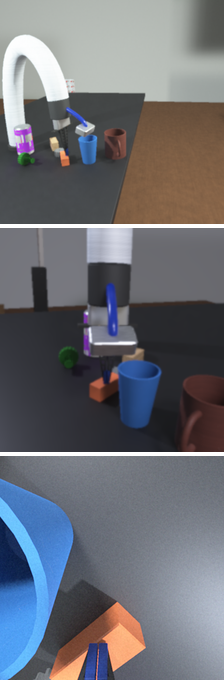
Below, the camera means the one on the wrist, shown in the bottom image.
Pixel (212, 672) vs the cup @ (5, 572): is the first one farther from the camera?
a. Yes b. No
a.
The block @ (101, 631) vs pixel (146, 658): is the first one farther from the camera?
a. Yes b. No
b.
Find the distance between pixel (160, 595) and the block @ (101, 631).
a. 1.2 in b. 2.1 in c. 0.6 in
b.
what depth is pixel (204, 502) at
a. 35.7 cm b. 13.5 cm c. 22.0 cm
b.
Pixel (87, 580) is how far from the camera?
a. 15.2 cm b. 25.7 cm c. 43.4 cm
a.
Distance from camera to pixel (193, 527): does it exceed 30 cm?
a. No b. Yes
a.
